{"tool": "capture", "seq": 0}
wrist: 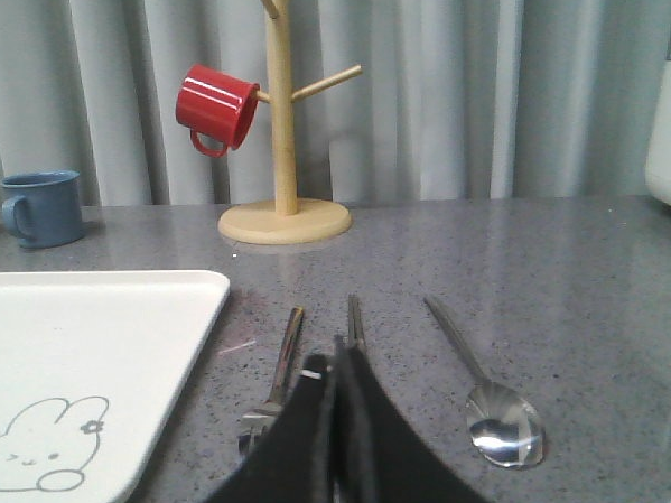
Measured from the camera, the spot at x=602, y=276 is 18.3 inches away.
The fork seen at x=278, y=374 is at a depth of 12.7 inches.
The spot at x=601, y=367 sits 13.1 inches from the camera.
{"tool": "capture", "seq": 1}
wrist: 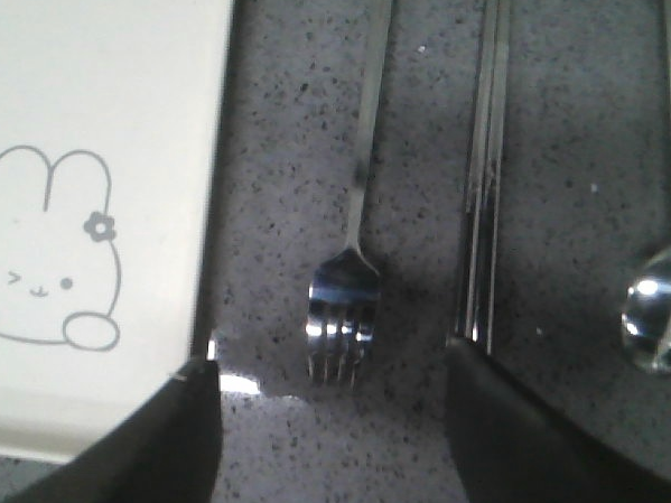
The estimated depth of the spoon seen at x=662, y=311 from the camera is 8.0 inches.
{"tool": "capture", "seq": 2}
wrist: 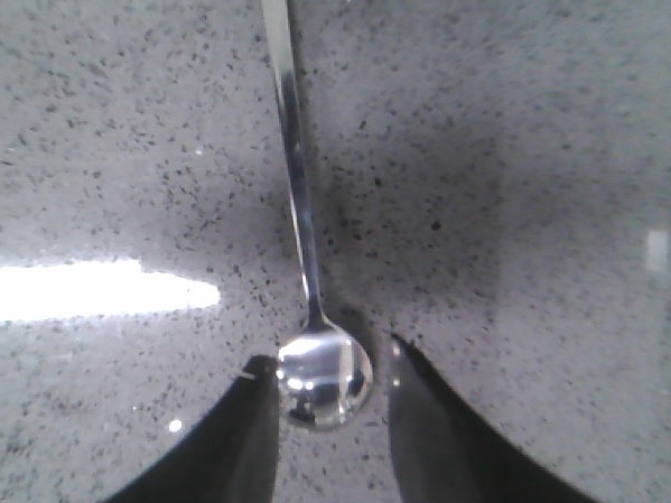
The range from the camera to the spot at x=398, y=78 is 7.6 inches.
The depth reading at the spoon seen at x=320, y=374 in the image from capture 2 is 8.1 inches.
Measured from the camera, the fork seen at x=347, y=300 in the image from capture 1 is 7.8 inches away.
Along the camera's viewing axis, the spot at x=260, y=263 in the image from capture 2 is 7.7 inches out.
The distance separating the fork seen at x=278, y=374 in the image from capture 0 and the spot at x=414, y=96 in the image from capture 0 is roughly 18.1 inches.
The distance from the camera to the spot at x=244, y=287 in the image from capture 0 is 18.0 inches.
